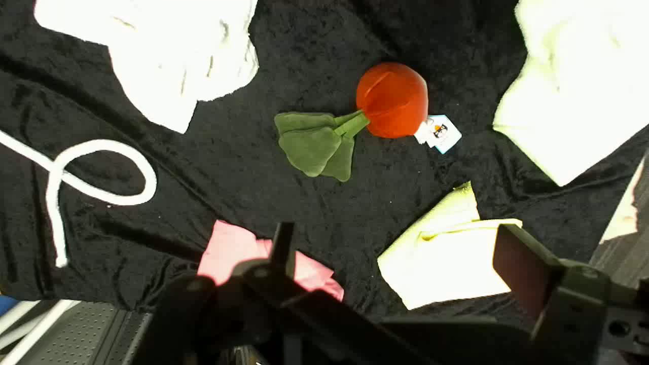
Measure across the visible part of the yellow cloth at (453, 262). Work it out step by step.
Real size: about 20.2 cm
Edge pixels: (405, 304), (506, 219)
Size in pixels = sqrt((506 - 405)^2 + (304 - 219)^2) = 132 px
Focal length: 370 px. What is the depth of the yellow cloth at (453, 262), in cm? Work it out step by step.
Distance from the camera = focal length * real size / size in pixels = 370 * 20.2 / 132 = 56.6 cm
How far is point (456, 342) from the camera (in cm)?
8.8
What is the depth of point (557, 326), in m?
0.09
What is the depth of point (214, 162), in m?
0.51
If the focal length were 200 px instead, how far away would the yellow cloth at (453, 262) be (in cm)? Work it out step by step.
Distance from the camera = focal length * real size / size in pixels = 200 * 20.2 / 132 = 30.6 cm
